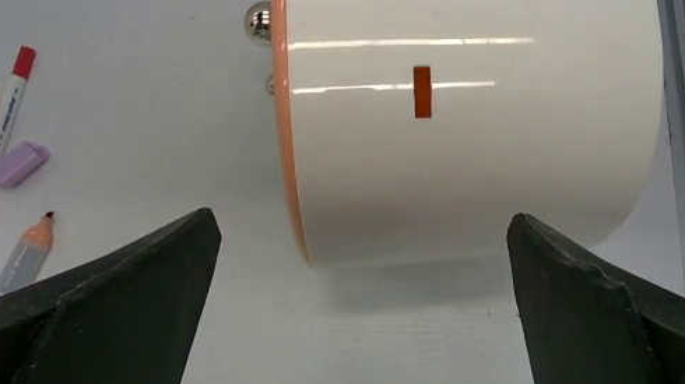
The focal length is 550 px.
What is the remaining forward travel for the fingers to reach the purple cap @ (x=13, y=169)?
The purple cap @ (x=13, y=169) is 7.9 inches ahead.
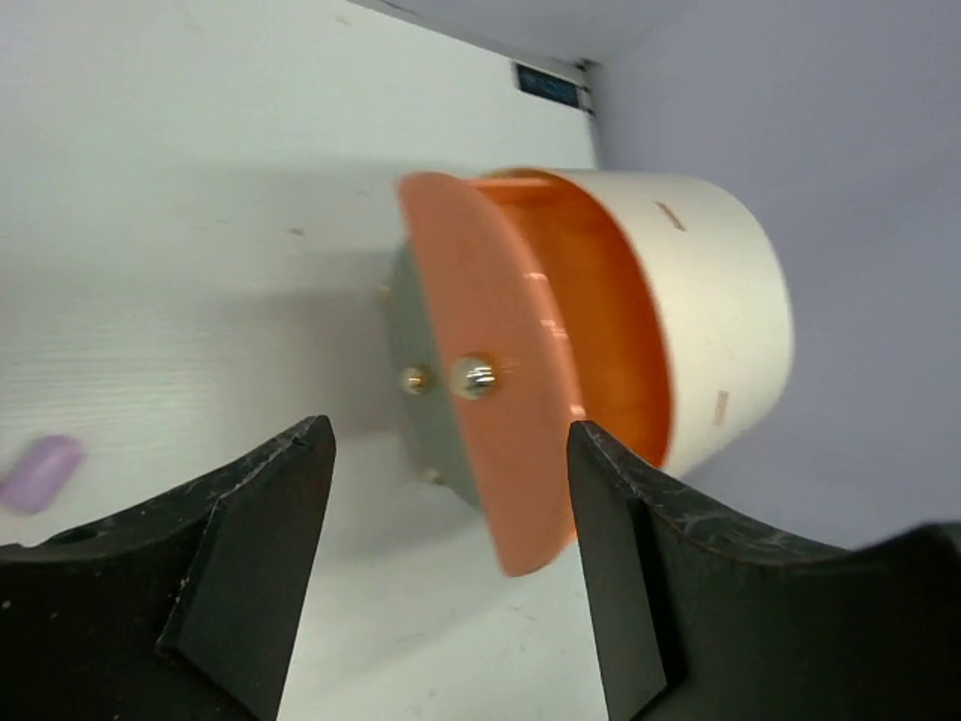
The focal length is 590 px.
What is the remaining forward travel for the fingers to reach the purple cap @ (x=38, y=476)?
The purple cap @ (x=38, y=476) is 2.8 inches ahead.
